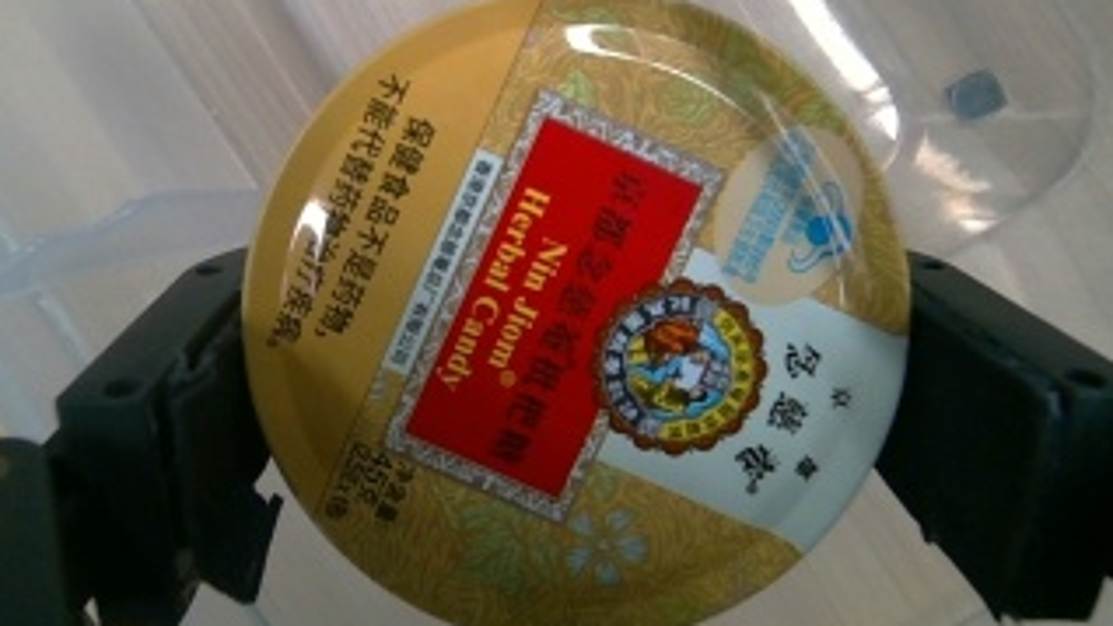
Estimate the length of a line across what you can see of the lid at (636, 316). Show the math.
Actual size ≈ 6.5 cm
Endpoints: (246, 316), (908, 316)
Size in the image = 908 − 246 = 662 px
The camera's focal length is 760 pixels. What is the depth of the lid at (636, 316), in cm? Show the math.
Depth = focal length × actual size ÷ size in the image = 760 × 6.5 ÷ 662 = 7.5 cm
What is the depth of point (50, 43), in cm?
18.3
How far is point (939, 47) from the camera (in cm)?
17.1
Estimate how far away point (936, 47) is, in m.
0.171
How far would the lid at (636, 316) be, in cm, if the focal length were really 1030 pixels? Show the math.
Depth = focal length × actual size ÷ size in the image = 1030 × 6.5 ÷ 662 = 10.1 cm
